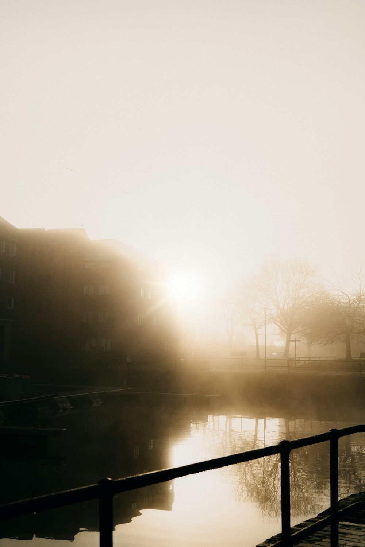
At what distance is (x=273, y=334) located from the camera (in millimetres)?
65625

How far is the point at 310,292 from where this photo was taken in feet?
217

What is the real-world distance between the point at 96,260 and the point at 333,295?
26958 mm

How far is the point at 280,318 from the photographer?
67188 mm

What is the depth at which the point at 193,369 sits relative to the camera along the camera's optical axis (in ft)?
160

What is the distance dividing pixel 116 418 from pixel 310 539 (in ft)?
78.4

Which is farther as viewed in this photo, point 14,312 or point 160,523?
point 14,312

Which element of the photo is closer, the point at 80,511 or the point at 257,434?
the point at 80,511

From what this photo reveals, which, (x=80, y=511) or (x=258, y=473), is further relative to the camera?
(x=258, y=473)

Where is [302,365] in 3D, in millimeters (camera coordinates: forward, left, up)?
(56688, -12470, -9577)

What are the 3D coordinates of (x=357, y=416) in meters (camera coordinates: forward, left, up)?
(29.14, -9.39, -7.70)

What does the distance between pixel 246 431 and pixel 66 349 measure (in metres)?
39.0

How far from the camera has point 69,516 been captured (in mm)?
12742

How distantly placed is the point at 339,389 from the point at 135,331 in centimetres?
2787

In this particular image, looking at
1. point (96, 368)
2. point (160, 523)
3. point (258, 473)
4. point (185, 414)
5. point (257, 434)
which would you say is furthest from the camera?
point (96, 368)

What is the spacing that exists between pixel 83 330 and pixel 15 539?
50.1 metres

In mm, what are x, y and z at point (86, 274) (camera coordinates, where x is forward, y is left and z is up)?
(62281, 11024, -146)

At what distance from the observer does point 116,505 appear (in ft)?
44.1

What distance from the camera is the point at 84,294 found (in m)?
61.8

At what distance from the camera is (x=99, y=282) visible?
6169 centimetres

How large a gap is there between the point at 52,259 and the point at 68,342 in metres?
10.0

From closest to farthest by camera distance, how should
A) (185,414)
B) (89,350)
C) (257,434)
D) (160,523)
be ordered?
(160,523), (257,434), (185,414), (89,350)

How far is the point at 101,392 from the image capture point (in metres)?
37.9
